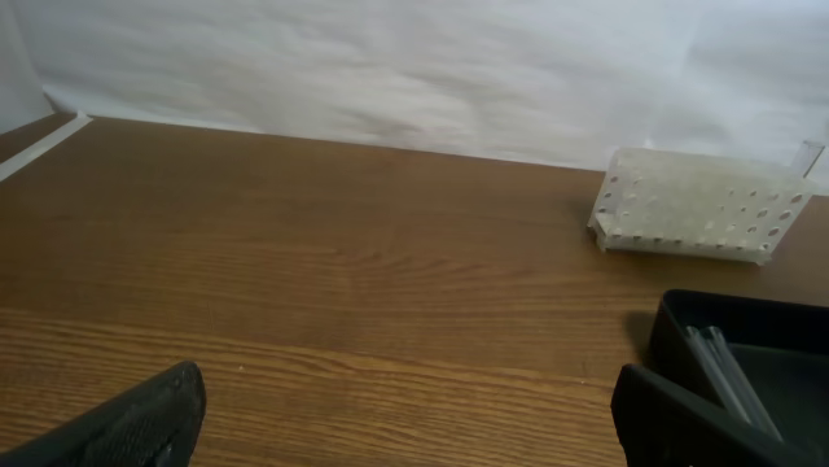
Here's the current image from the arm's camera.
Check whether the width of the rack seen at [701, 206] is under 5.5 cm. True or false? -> False.
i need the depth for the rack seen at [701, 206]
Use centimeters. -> 42.7 cm.
